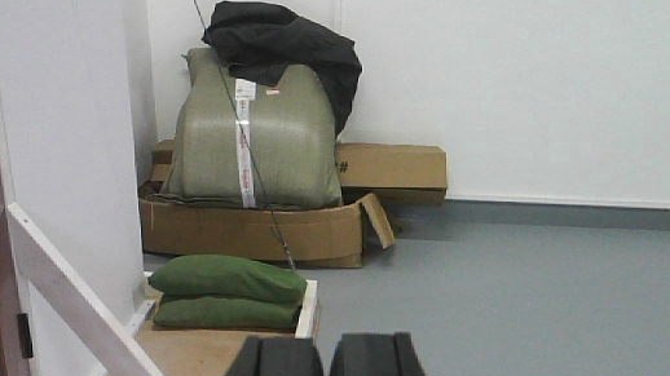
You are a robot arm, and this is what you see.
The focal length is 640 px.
How far into the scene is the green sack at x=195, y=274, counting from the camera?
=> The green sack at x=195, y=274 sits about 1.92 metres away.
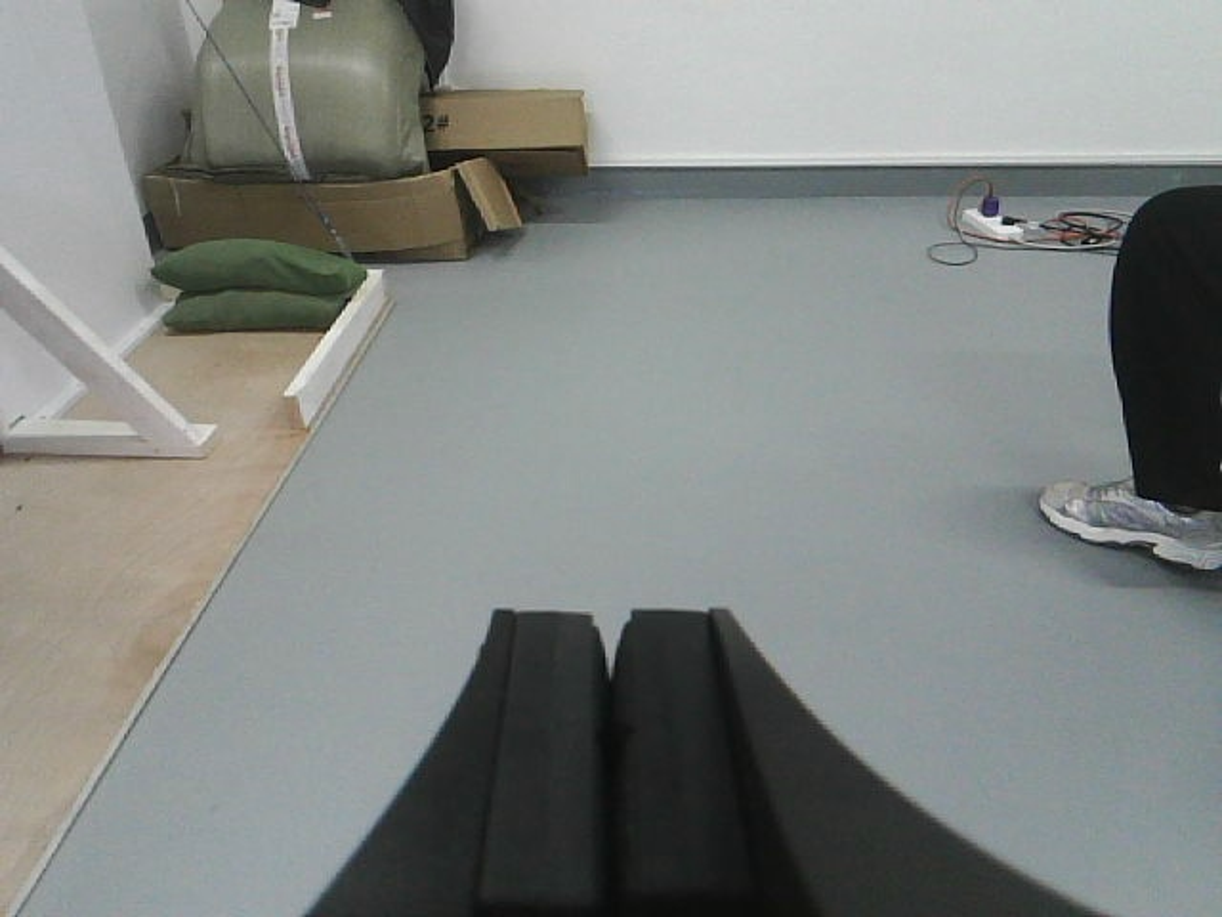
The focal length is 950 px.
How far into the scene is the green sack at x=226, y=262, counting from the camera?
=> The green sack at x=226, y=262 sits about 2.25 metres away.
